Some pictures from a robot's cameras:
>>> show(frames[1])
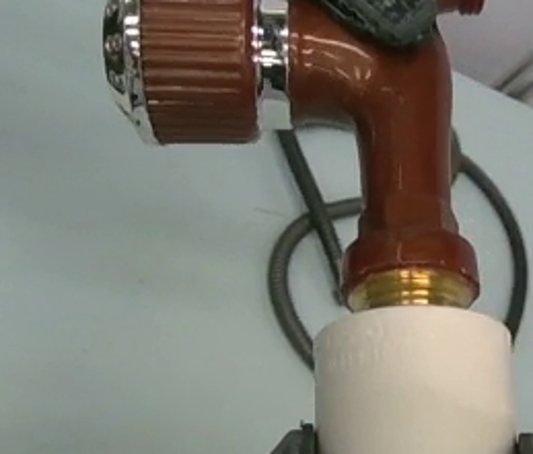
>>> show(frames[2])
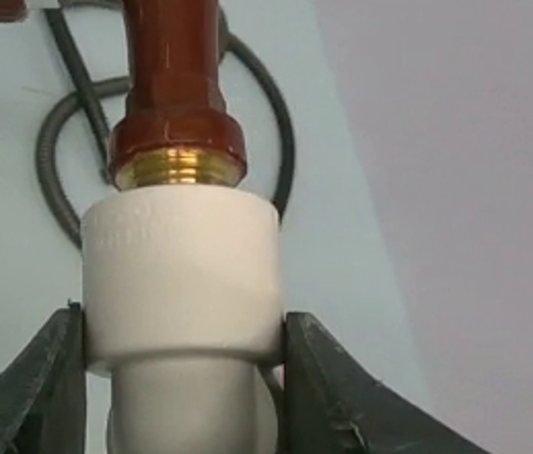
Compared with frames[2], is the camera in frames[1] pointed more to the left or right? left
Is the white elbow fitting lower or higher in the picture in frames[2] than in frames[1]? higher
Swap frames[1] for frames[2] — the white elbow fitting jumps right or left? left
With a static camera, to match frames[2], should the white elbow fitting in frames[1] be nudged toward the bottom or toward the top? toward the top
